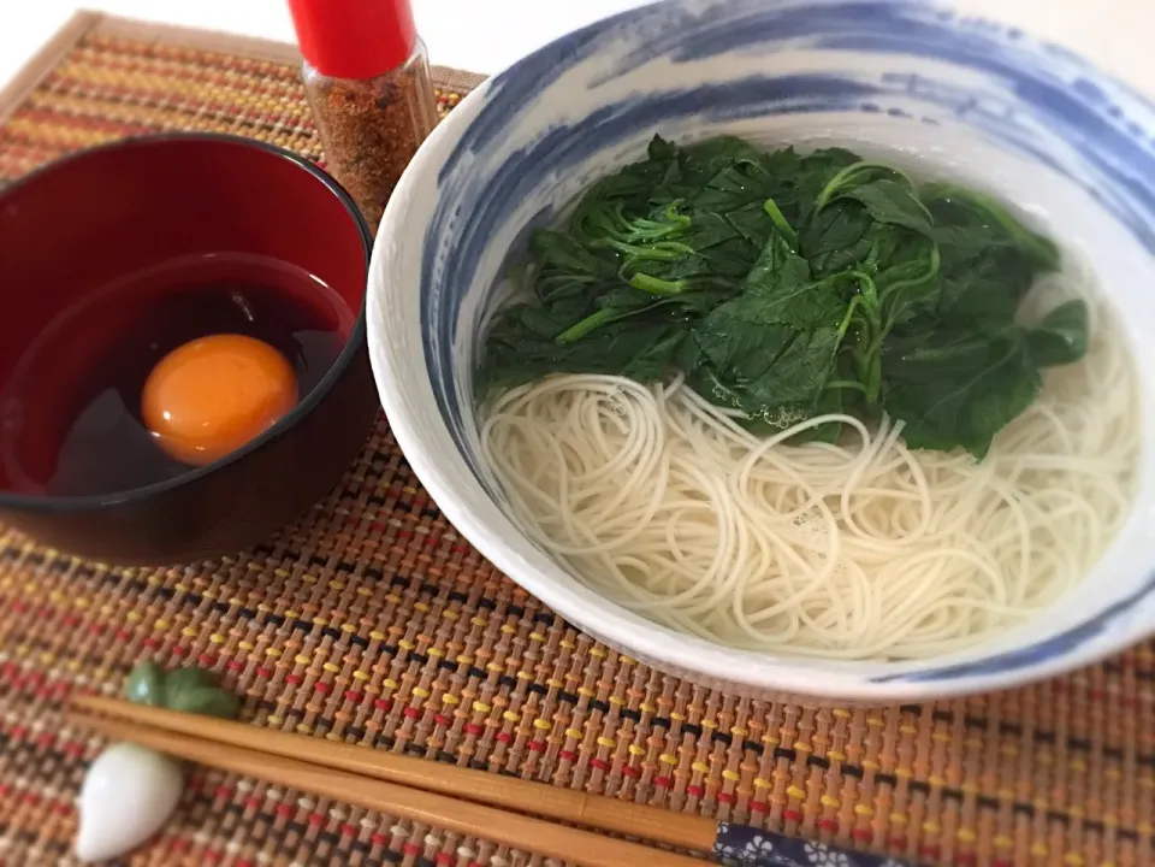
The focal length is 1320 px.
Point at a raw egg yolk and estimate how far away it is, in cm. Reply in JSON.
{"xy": [215, 396], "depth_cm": 31.4}
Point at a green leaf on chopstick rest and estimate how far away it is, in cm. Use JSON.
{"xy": [181, 690], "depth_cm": 28.3}
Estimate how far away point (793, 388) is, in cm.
30.5
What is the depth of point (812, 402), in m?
0.309
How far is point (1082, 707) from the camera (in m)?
0.274
